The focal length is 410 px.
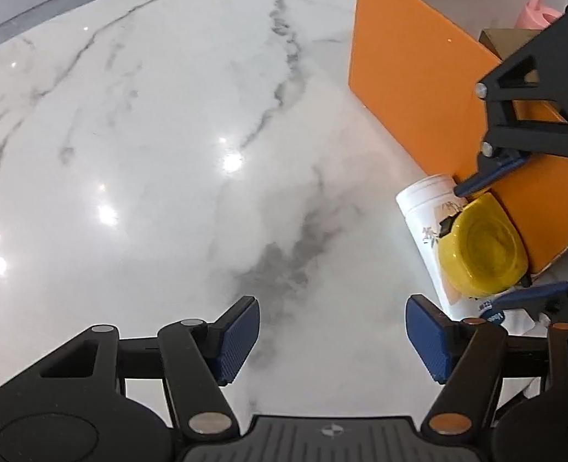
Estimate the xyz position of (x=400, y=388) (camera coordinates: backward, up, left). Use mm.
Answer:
(-210, -88, -63)

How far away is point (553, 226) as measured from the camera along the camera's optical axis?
7.17 inches

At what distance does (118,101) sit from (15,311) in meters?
0.196

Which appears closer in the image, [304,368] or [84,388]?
[84,388]

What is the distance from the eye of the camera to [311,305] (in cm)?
23.6

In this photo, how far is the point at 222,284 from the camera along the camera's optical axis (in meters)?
0.245

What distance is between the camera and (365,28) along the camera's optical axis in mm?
258

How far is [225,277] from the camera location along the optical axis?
24.7cm

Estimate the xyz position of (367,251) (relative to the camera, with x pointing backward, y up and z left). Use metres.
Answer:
(-0.252, -0.013, -0.052)

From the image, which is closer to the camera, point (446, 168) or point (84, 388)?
point (84, 388)

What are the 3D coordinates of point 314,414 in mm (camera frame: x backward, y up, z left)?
(-206, -100, -14)

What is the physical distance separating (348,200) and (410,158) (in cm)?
6.2

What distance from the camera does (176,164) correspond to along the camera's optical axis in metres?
0.291

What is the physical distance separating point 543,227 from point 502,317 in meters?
0.060

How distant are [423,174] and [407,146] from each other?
0.078 feet

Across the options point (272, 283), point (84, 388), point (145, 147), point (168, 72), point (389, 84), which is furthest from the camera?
point (168, 72)

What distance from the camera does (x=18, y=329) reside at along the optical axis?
23.1 centimetres

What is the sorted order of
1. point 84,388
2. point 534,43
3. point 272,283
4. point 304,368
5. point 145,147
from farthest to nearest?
point 145,147 > point 272,283 > point 304,368 > point 534,43 > point 84,388

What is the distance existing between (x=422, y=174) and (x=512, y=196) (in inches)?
3.32

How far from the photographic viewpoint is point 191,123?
0.311m

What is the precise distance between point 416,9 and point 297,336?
20.2 centimetres

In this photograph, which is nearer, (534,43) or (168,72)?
(534,43)

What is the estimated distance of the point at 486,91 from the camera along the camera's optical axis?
15.3 centimetres
